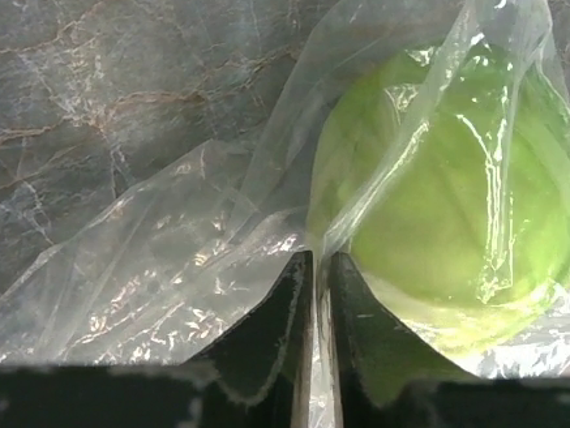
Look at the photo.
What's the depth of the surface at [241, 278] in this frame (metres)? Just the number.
0.192

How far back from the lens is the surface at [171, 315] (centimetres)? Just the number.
18.4

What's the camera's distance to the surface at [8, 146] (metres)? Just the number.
0.141

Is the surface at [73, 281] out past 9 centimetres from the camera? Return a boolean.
True

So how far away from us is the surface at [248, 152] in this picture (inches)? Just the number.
7.2

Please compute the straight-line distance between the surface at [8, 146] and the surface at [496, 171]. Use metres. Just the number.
0.124

